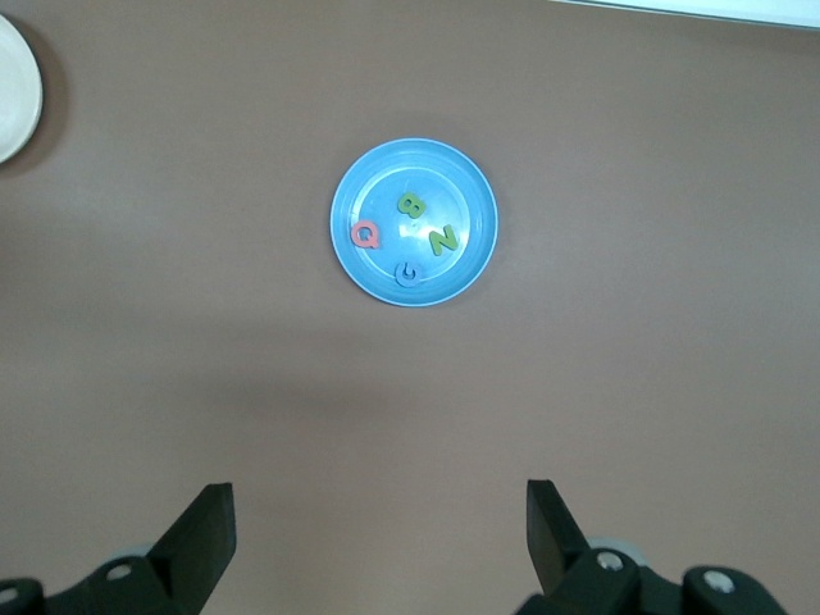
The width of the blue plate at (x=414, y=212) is twenty centimetres.
